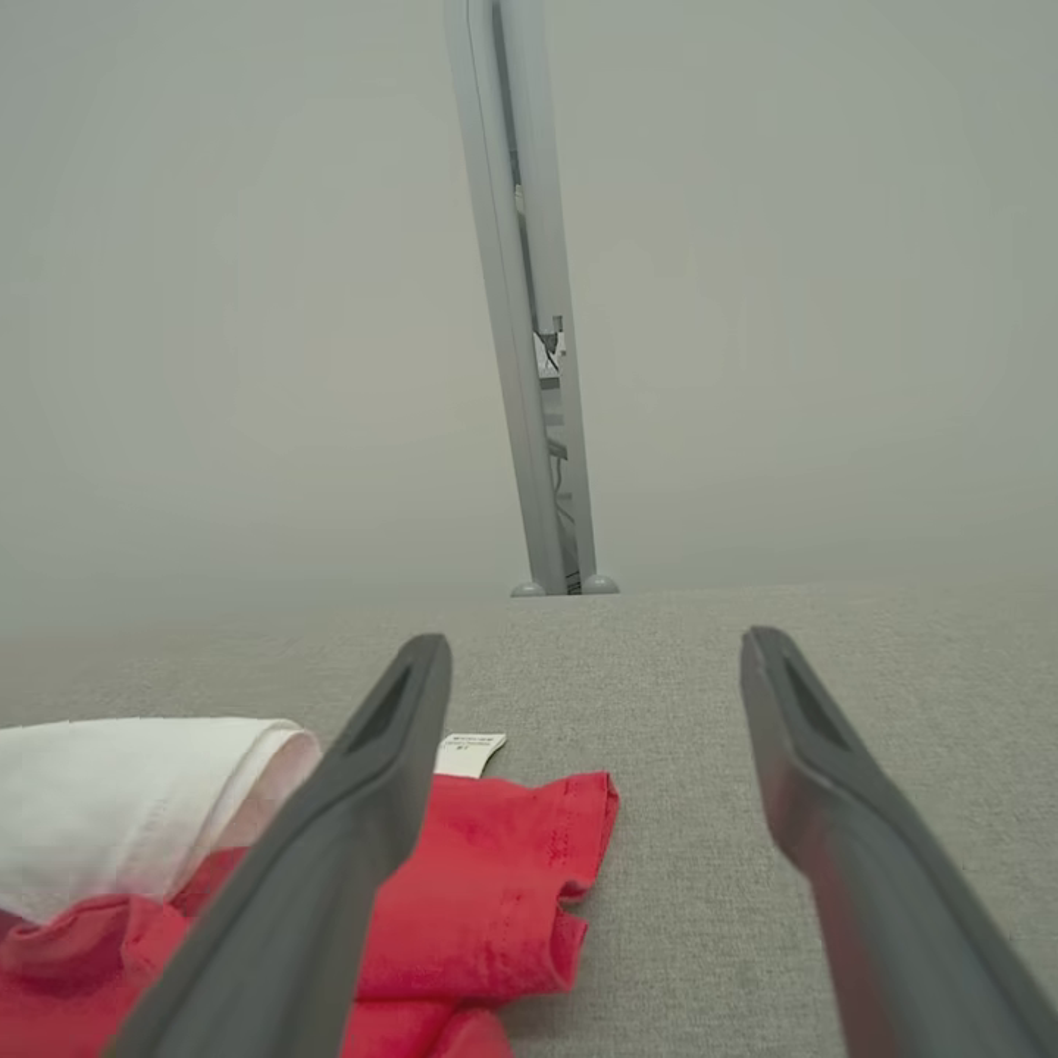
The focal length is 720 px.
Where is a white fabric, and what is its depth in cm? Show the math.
Location: (53, 813)
Edges: (20, 728), (42, 921)
Span in pixels = √((42 - 20)² + (921 - 728)²) = 194 px
Real span ≈ 5.4 cm
Distance from the camera = focal length · real span / span in pixels = 720 · 5.4 / 194 = 20.0 cm
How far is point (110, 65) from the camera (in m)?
0.585
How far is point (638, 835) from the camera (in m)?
0.255
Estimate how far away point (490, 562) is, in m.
0.744
